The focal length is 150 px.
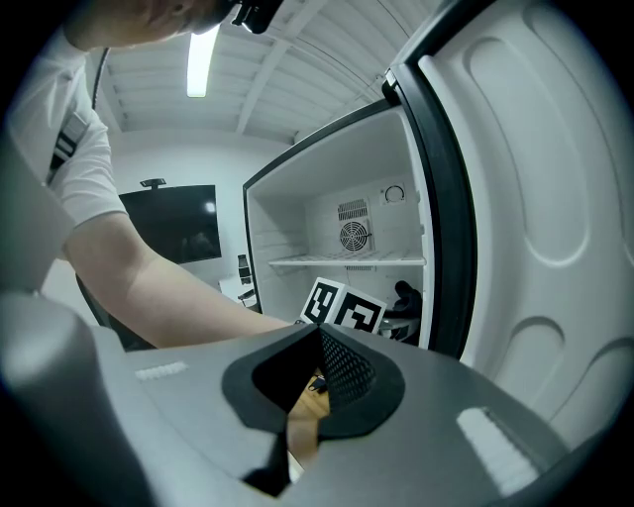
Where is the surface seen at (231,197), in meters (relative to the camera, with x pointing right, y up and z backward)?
(-1.123, 0.668, -1.667)

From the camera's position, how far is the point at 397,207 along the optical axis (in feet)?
1.097

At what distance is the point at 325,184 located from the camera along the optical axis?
1.233 feet

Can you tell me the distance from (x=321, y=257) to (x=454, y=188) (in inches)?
12.33

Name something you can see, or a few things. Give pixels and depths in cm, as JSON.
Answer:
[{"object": "cloth", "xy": [406, 297], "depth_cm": 25.6}]

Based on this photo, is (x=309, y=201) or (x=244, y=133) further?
(x=244, y=133)

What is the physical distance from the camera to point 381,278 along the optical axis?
383 millimetres

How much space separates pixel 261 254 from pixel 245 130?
2478 mm

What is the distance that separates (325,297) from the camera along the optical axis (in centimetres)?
18.1

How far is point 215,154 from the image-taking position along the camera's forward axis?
152.7 cm

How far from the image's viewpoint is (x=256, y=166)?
6.136 ft

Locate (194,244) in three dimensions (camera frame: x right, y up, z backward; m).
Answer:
(-1.164, 0.060, -1.147)

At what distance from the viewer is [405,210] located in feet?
1.062

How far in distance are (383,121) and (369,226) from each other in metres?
0.261

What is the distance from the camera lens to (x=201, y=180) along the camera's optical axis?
1.441 metres

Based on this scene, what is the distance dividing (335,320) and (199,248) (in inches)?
60.38

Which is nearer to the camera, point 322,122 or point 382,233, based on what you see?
point 382,233
